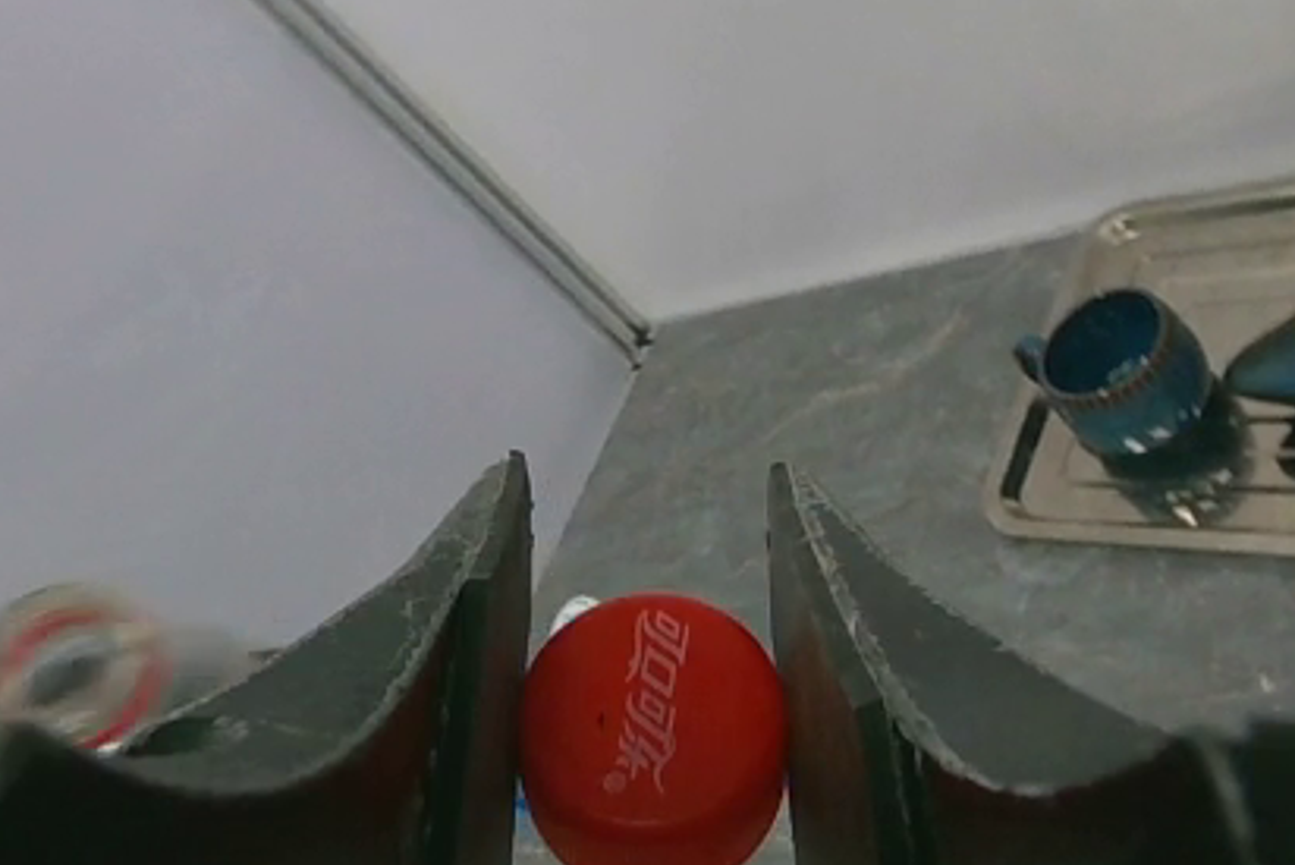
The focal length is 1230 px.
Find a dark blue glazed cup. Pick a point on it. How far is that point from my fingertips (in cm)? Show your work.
Where the fingertips would meet: at (654, 495), depth: about 14.9 cm
Dark blue glazed cup: at (1120, 369), depth: about 69.4 cm
Forward = object depth - fingertip depth = 69.4 - 14.9 = 54.5 cm
Right of the fingertips: about 25.6 cm
Down from the fingertips: about 0.5 cm
Straight-line distance = sqrt(forward^2 + right^2 + down^2) = sqrt(54.5^2 + 25.6^2 + 0.5^2) = 60.2 cm
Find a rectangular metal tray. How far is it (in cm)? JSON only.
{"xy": [1230, 259], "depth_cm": 74.0}
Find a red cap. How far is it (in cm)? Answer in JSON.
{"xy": [652, 699], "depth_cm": 12.2}
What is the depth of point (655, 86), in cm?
94.3
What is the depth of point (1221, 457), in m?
0.66
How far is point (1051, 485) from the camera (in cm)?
71.9
